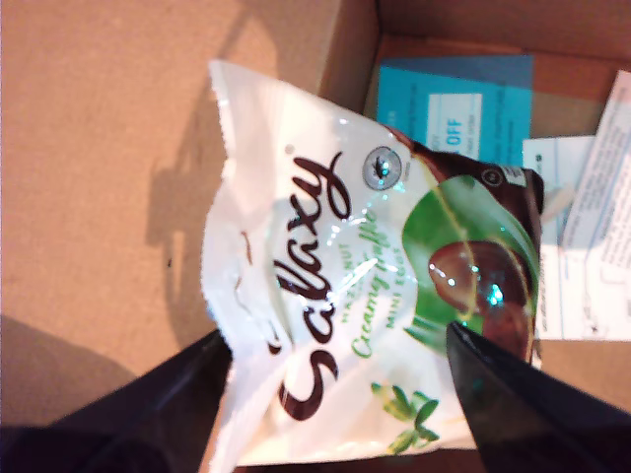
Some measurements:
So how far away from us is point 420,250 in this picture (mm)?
It's about 135mm away.
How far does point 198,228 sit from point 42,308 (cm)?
That's roughly 6.0cm.
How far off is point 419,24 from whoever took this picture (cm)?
19.3cm from the camera.
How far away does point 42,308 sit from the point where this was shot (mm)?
It's about 146mm away.
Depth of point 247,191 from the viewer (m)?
About 0.116m from the camera.
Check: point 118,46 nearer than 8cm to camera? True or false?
false
